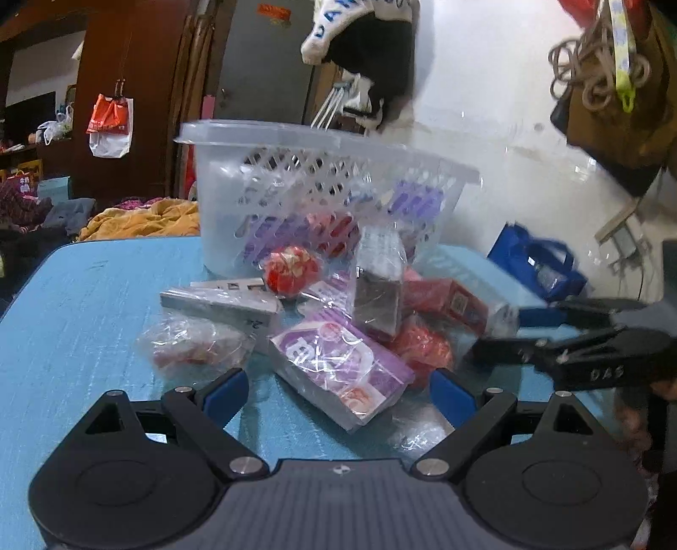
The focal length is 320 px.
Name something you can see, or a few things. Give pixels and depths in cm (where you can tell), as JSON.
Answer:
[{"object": "clear lattice basket", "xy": [322, 140]}, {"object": "grey box", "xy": [220, 305], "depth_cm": 16.8}, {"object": "blue bag", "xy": [538, 262]}, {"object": "yellow blanket", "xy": [148, 220], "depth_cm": 92.8}, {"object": "blue table", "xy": [85, 296], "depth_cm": 19.8}, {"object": "purple packet", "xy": [339, 368], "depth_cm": 14.5}]

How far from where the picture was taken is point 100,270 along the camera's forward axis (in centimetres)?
23.3

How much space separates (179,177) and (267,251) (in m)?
2.311

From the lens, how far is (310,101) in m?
2.260

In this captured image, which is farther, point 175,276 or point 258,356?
point 175,276

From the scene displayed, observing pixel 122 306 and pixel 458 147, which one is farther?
pixel 458 147

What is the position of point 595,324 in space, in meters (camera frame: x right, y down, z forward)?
(0.204, 0.019, 0.188)

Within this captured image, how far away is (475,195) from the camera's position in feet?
2.911

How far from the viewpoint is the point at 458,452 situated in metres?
0.063

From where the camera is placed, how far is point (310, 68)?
2092 mm

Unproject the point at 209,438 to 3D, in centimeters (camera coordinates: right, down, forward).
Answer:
(-3.2, 3.4, 6.9)

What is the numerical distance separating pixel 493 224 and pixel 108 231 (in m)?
1.218

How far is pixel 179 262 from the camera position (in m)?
0.270

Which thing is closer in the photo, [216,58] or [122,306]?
[122,306]

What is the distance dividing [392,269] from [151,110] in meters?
2.302

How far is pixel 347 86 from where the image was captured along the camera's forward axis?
1.459 metres

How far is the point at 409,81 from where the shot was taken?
1.087 meters

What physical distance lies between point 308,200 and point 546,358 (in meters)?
0.203
